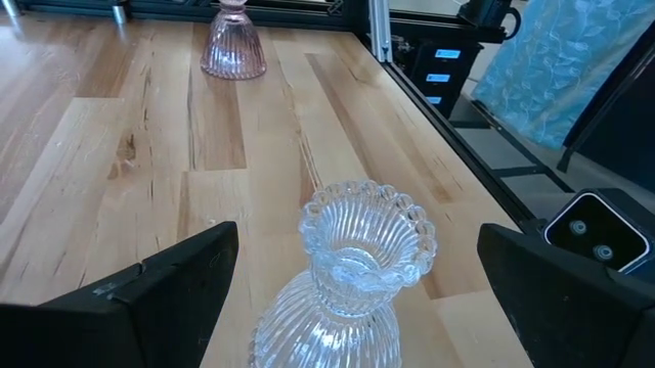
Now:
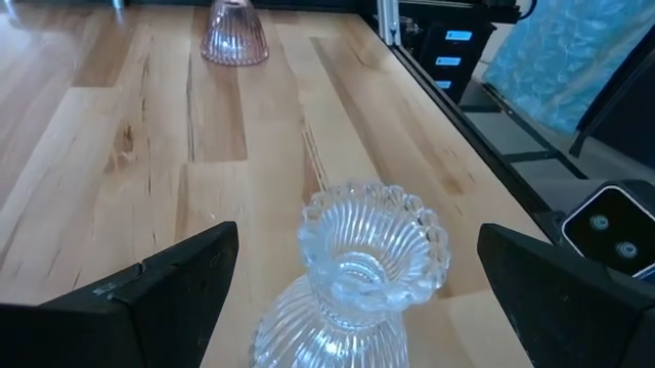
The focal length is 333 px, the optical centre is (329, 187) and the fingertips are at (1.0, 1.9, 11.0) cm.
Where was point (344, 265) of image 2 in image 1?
[341, 256]
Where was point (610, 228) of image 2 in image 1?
[587, 232]
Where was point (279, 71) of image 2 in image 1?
[277, 84]
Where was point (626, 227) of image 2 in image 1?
[602, 231]
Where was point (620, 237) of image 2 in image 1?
[597, 241]
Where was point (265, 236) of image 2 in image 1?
[264, 240]
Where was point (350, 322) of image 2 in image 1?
[347, 309]
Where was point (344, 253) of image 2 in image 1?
[341, 248]
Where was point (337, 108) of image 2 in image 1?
[332, 120]
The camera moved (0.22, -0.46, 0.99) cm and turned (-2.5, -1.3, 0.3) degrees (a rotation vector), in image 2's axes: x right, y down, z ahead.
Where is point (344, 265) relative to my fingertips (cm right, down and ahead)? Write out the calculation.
Match in image 1: (341, 256)
Lens distortion: small
Without the rotation = (341, 256) rotated by (2.5, 1.3, -0.3) degrees = (349, 241)
Disparity in y = 241 − 265 = -24 px
Pixels from centre = 241 − 187 = 54 px
Depth = (focal length × move down − pixels from centre × move ahead) ÷ disparity = (333 × (-0.46) − 54 × 0.99) ÷ (-24) = (-153.18 − 53.46) ÷ (-24) = -206.64 ÷ (-24) = 8.6 cm
Right of the camera = (x − centre x) × depth ÷ focal length = (344 − 329) × 8.6 ÷ 333 = 0.4 cm
Down from the camera = (y − centre y) × depth ÷ focal length = (265 − 187) × 8.6 ÷ 333 = 2.0 cm
Offset = (right, down, depth) − fingertips = (0.4, 2.0, 8.6) − (1.0, 1.9, 11.0) = (-0.6, 0.1, -2.4) cm
Would closing now pinch that exact spot? yes
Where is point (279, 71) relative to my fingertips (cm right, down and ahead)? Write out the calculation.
Match in image 1: (277, 84)
Lens distortion: small
Without the rotation = (277, 84) rotated by (2.5, 1.3, -0.3) degrees = (283, 68)
Disparity in x = 283 − 279 = 4 px, too small to triangulate
Depth ≈ 33.2 cm
Right of the camera = (x − centre x) × depth ÷ focal length = (279 − 329) × 33.2 ÷ 333 = -5.0 cm
Down from the camera = (y − centre y) × depth ÷ focal length = (71 − 187) × 33.2 ÷ 333 = -11.6 cm
Offset = (right, down, depth) − fingertips = (-5.0, -11.6, 33.2) − (1.0, 1.9, 11.0) = (-6.0, -13.5, 22.2) cm
Would closing now pinch that exact spot? no
